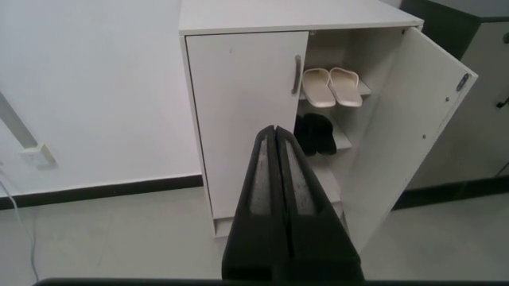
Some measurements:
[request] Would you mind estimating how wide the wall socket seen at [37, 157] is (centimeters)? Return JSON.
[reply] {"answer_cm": 8.9}
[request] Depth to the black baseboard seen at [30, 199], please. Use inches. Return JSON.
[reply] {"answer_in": 42.6}
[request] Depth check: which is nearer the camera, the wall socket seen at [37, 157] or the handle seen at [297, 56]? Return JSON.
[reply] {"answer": "handle"}
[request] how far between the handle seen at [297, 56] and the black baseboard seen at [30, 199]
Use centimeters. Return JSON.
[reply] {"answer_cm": 123.5}
